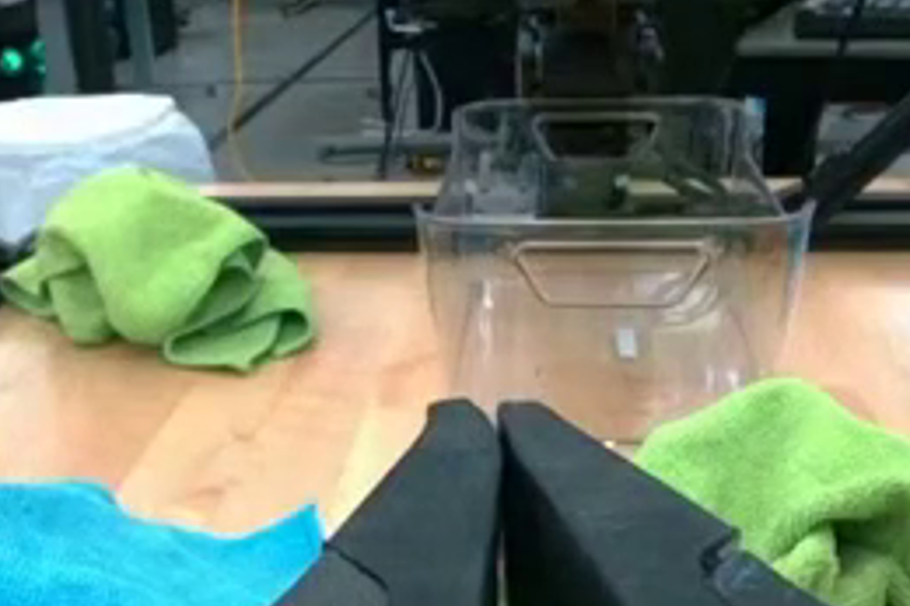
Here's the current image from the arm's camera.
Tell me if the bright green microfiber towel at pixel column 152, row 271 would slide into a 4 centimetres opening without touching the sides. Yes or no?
no
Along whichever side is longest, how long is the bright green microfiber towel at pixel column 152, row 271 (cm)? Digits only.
15.9
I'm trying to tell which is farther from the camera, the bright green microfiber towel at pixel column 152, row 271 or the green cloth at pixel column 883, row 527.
bright green microfiber towel
